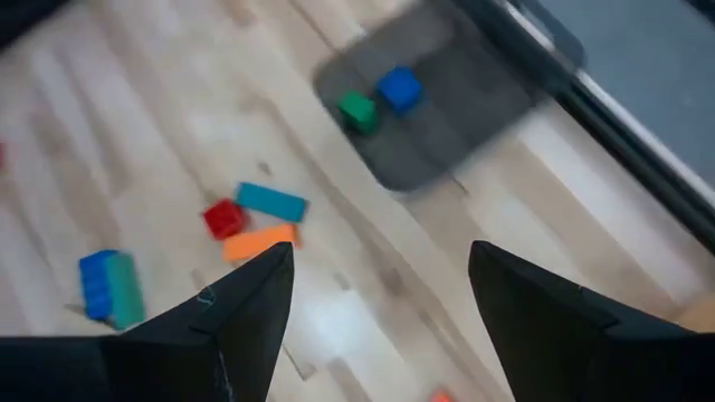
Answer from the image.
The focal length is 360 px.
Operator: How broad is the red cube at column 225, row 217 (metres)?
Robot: ~0.037 m
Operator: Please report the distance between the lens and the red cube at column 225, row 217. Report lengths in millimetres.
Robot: ~361 mm
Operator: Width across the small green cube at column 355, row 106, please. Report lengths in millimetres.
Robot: ~44 mm
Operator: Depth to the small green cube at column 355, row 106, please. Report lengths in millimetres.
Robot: ~349 mm
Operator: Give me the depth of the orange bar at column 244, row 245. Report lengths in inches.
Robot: ~14.1 in
